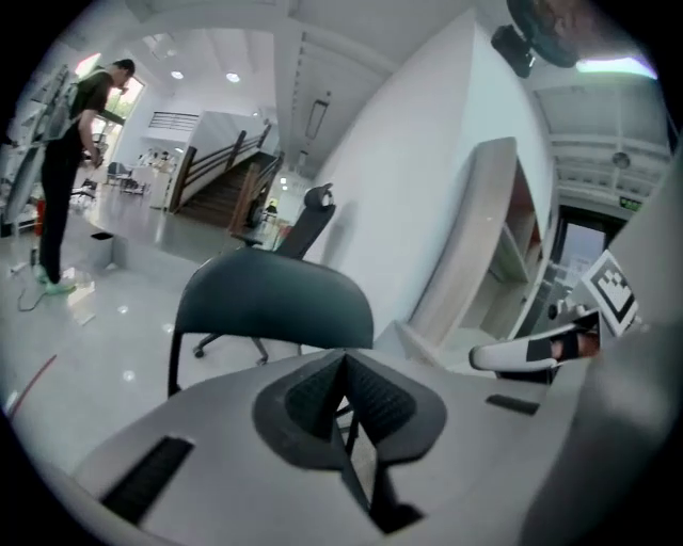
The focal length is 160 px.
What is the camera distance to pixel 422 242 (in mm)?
394

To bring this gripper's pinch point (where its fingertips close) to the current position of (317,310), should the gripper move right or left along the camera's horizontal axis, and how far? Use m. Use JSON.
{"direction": "left", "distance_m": 0.062}

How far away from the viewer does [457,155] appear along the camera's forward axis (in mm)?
320

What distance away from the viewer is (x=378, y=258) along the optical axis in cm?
55.7

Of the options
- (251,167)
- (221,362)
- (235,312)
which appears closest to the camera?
(235,312)

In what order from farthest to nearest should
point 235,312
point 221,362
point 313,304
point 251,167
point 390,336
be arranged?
point 251,167 → point 221,362 → point 390,336 → point 313,304 → point 235,312

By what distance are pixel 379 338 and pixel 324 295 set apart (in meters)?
0.226

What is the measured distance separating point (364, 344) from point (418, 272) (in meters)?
0.233

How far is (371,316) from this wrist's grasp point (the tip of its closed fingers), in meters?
0.303

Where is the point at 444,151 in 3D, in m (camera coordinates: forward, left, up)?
(0.355, -0.295, 0.356)

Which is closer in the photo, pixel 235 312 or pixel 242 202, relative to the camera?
pixel 235 312

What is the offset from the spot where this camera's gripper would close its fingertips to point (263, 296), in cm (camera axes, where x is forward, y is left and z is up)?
(17.8, 16.1, 0.9)

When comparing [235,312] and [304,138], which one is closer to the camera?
[235,312]

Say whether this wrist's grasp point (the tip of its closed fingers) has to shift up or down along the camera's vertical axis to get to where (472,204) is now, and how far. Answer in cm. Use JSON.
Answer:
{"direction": "up", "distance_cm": 23.7}

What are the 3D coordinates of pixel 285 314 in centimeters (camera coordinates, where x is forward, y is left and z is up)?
(30.8, 11.5, -8.1)

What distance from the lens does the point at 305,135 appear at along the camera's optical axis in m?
2.546

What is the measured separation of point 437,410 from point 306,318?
0.309 metres

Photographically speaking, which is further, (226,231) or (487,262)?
(226,231)

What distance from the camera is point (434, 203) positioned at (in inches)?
14.89

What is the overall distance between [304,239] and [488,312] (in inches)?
41.81

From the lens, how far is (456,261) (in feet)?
1.175

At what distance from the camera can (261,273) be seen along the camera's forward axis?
29.0 cm

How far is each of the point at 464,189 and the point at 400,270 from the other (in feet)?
0.993

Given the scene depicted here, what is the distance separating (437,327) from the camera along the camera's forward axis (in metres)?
0.362

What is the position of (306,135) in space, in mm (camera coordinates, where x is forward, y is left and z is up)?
(2520, 700, 2683)

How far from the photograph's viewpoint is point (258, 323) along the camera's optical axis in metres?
0.286

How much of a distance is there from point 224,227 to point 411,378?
10.866 feet
